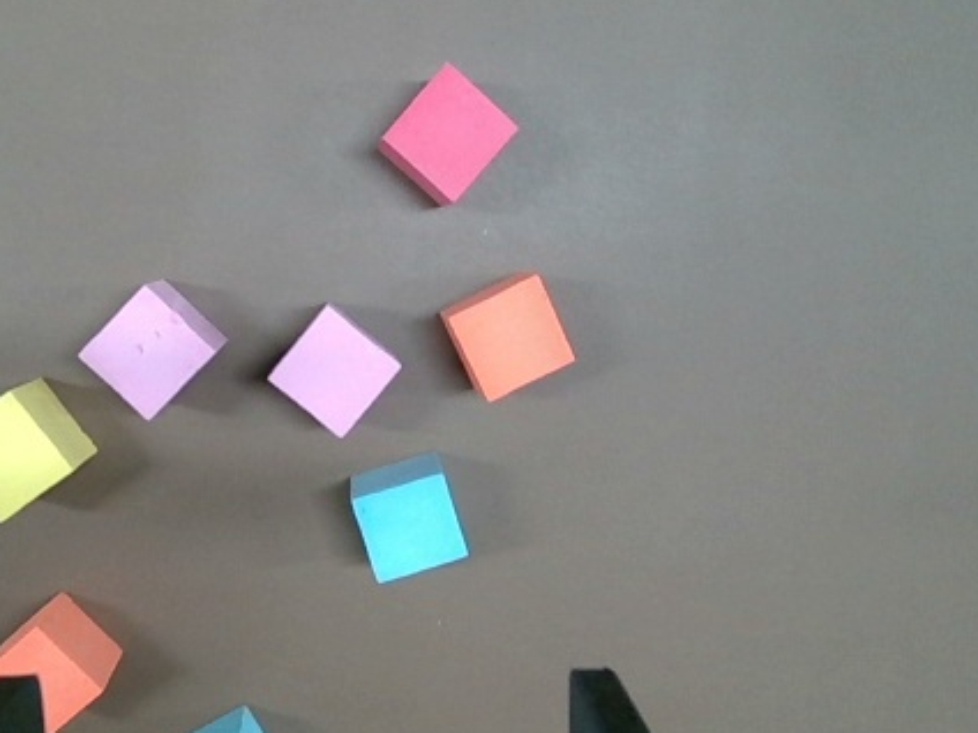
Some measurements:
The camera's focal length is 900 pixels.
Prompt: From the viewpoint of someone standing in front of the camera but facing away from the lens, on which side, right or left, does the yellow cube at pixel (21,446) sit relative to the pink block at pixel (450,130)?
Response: Left

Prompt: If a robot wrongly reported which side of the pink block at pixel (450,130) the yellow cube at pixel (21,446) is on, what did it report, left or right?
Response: Right

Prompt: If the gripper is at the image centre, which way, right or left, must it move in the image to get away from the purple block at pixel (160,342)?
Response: Right

